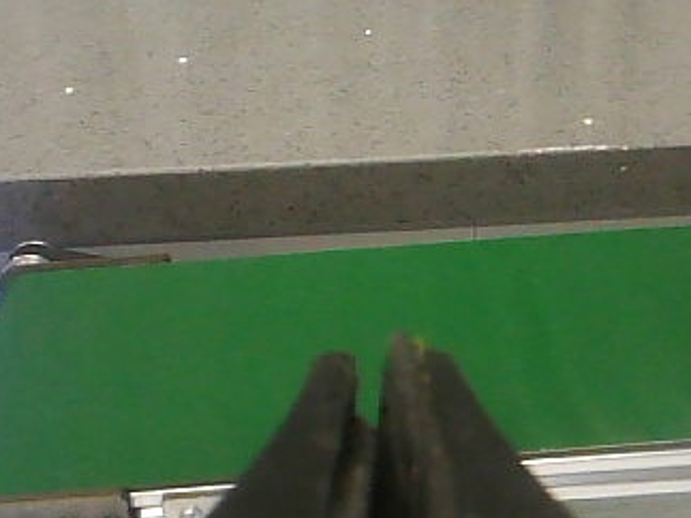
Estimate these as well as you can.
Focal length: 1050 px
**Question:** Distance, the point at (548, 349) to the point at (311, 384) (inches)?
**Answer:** 12.9in

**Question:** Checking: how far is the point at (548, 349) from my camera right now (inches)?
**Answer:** The point at (548, 349) sits about 16.9in away.

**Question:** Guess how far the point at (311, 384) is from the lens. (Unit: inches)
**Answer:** Looks like 4.5in.

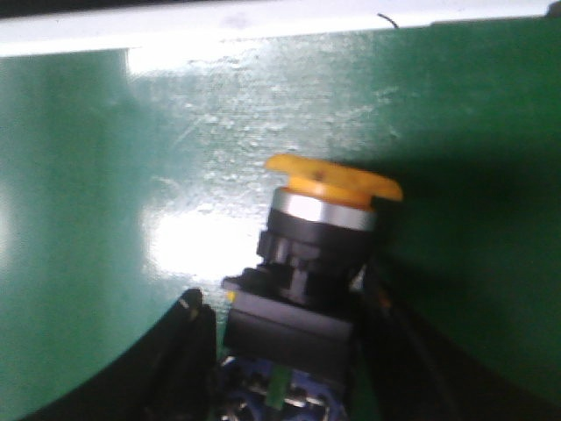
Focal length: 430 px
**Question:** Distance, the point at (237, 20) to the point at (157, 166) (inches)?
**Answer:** 2.2in

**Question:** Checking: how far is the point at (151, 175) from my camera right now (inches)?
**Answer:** The point at (151, 175) sits about 5.8in away.

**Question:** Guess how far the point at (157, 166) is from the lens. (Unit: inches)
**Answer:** Looks like 5.8in.

